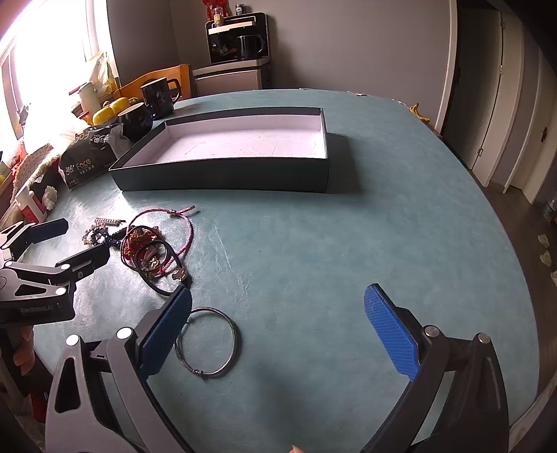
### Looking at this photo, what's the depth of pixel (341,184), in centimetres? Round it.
Close to 23 centimetres.

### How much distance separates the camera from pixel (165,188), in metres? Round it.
I'd estimate 0.24 metres.

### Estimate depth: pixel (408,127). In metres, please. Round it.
0.35 metres.

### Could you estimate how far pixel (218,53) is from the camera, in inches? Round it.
Its depth is about 41 inches.

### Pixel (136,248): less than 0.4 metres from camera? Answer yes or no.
Yes.

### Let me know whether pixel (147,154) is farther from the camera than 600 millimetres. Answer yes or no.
No.

